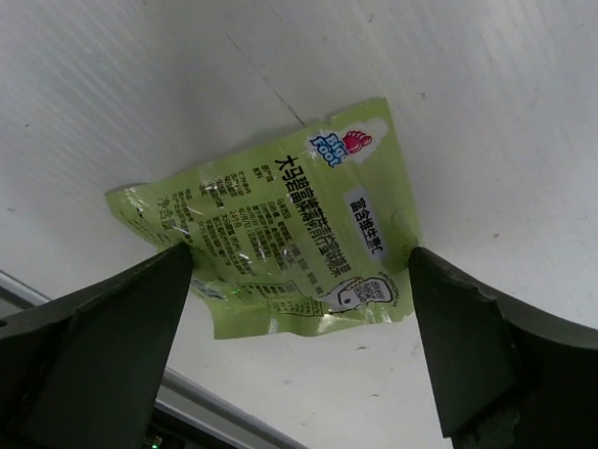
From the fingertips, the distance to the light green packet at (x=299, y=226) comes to 2 centimeters.
